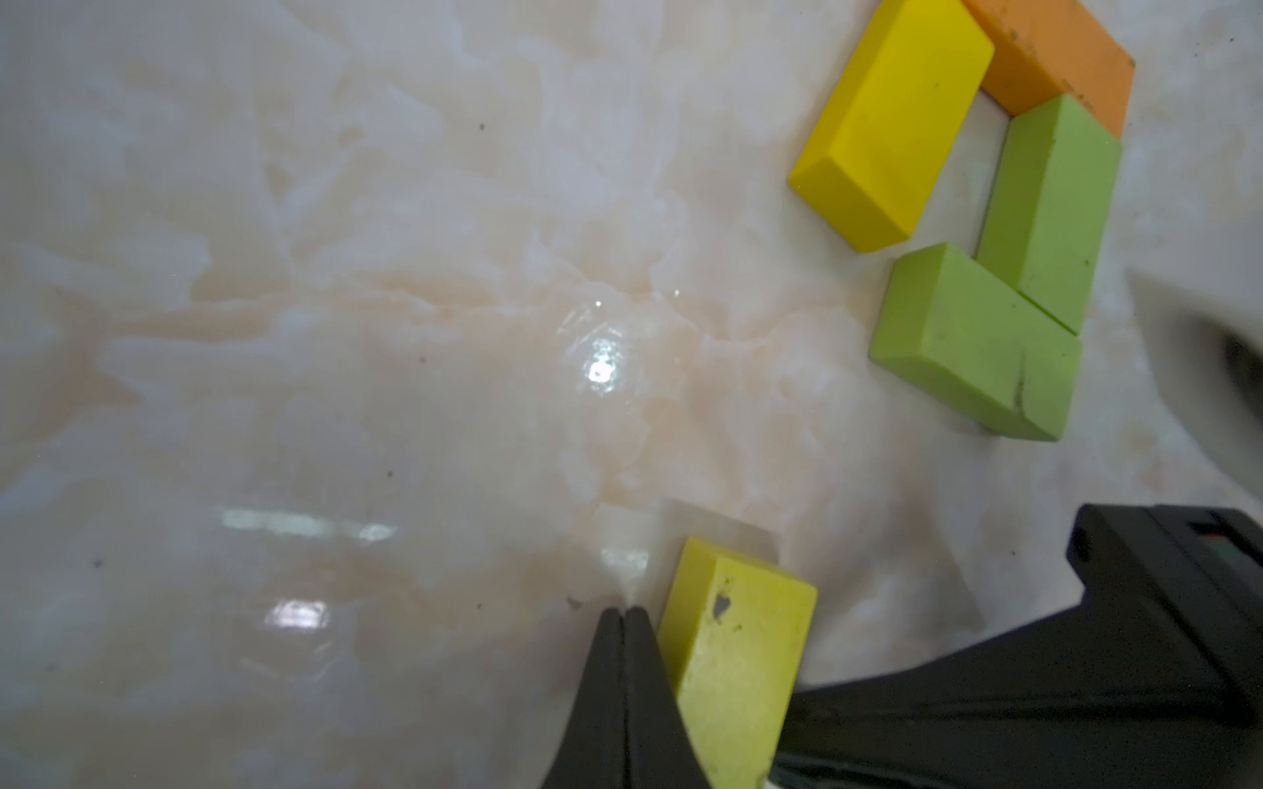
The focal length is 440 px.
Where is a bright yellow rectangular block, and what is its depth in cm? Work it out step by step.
Pixel: (879, 146)
Edges: (837, 88), (951, 147)
Size in the image = √((951 - 837)² + (147 - 88)²) = 128 px
Real size ≈ 3.2 cm
Depth = focal length × real size / size in the image = 440 × 3.2 / 128 = 11.0 cm
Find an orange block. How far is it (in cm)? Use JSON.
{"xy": [1059, 56], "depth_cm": 12.6}
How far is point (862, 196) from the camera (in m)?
0.104
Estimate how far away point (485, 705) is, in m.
0.089
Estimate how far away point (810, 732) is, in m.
0.096
